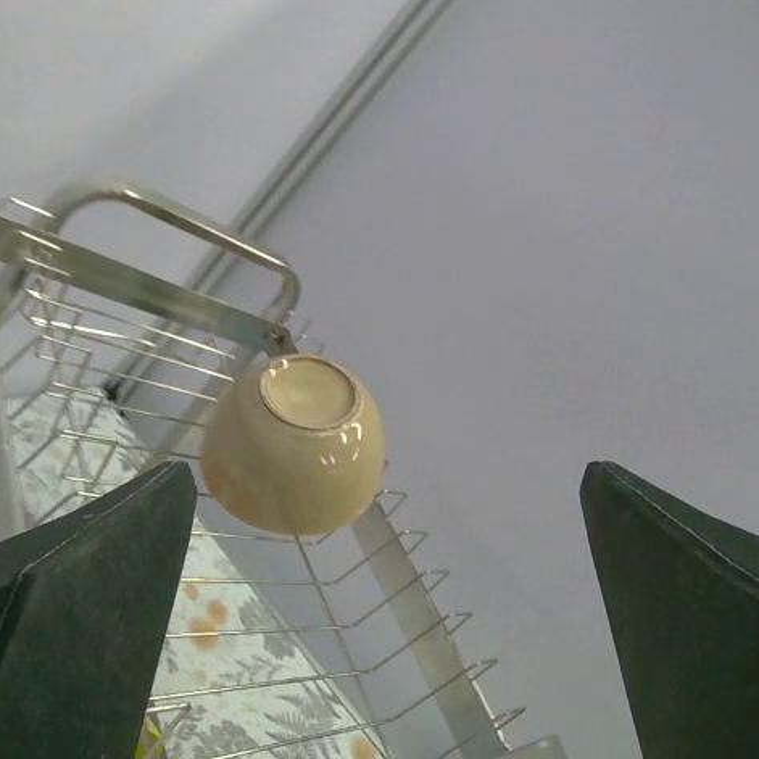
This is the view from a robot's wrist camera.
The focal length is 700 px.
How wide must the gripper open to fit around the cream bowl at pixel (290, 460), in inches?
4.2

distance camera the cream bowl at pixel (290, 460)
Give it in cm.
38.0

